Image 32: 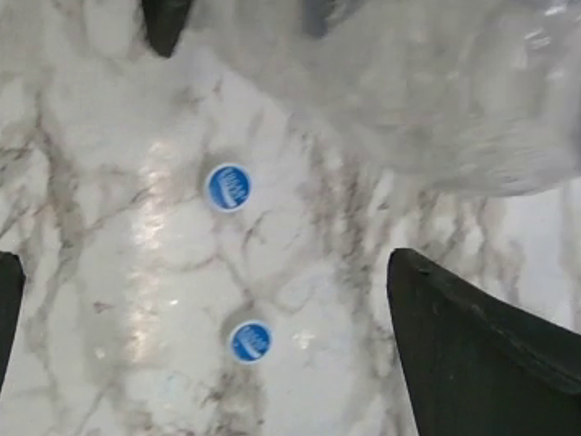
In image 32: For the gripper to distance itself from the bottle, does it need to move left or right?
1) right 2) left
2) left
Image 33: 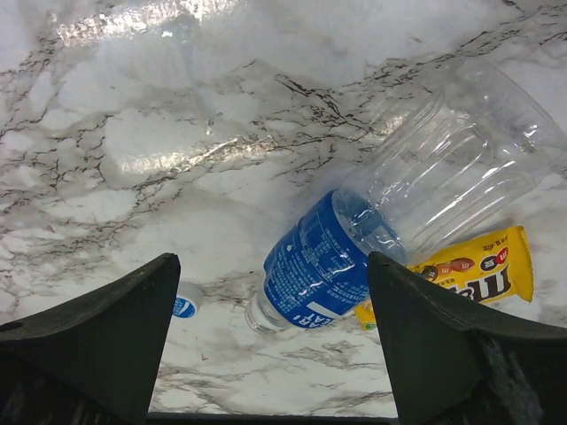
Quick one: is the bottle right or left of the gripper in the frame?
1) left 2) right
2) right
